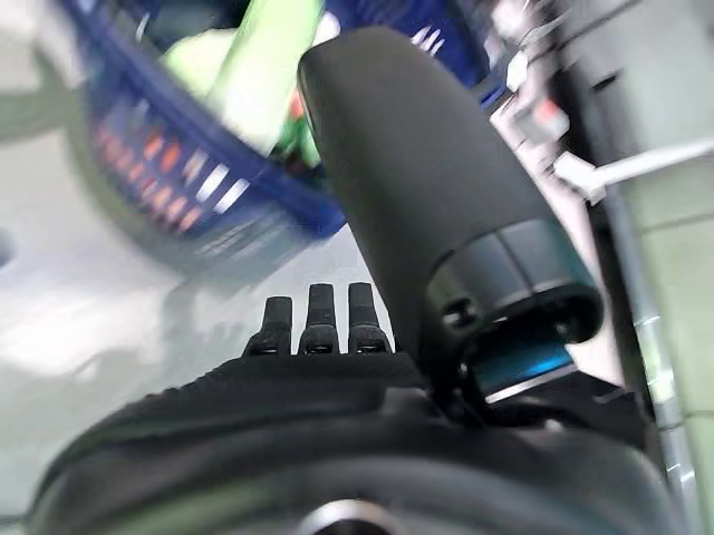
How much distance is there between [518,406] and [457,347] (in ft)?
0.043

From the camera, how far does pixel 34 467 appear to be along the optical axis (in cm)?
33.5

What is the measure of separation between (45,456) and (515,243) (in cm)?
49.2

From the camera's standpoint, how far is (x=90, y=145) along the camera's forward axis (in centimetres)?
41.1

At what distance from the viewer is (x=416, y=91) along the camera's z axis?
0.073 m

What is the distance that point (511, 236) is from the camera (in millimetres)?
55

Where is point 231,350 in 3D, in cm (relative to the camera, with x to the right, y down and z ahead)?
(-16.4, 12.3, 46.0)

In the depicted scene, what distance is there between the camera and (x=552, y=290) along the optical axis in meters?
0.052

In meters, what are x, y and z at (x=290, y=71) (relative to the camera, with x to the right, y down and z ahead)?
(-0.068, -0.209, 0.374)

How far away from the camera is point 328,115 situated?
8.1cm

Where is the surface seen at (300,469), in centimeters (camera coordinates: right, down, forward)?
(-0.7, 2.9, 4.7)

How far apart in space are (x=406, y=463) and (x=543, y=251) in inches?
1.49

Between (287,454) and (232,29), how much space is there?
0.489 meters

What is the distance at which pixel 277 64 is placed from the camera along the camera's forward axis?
1.197 ft

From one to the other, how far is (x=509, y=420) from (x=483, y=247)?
28 mm

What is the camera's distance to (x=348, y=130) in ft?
0.247

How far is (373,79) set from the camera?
77 millimetres
